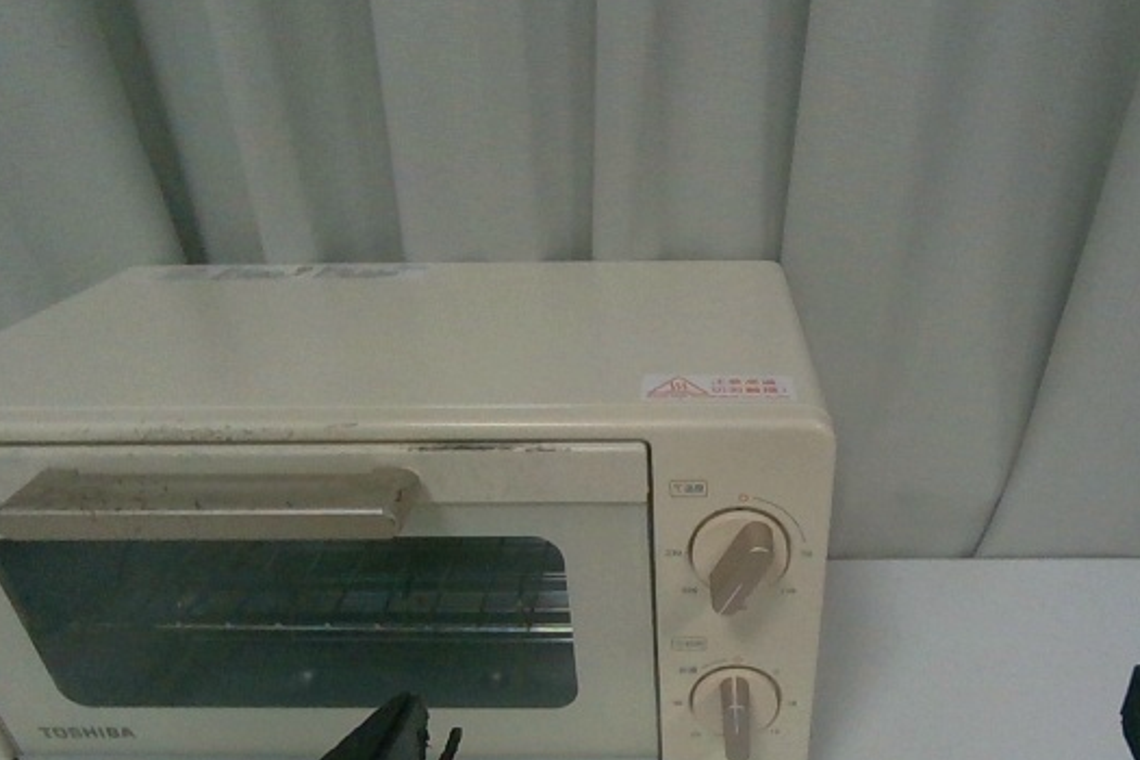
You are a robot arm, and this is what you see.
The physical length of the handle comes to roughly 13.3 cm.
